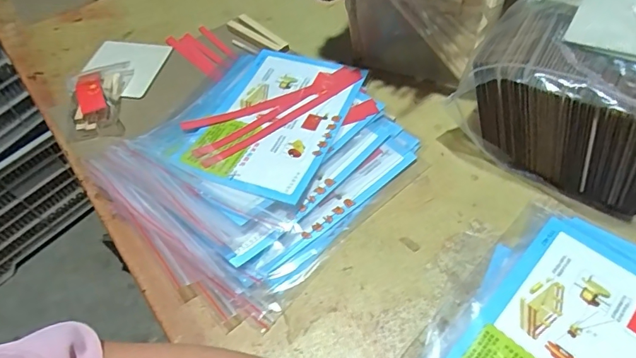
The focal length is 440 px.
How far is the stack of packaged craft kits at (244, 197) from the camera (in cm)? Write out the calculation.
Edge pixels: (150, 244), (366, 71)
True span ~ 28.9 cm
Span in the image = sqrt((366 - 150)**2 + (244 - 71)**2) = 277 px
Depth = focal length * true span / span in the image = 440 * 28.9 / 277 = 45.9 cm
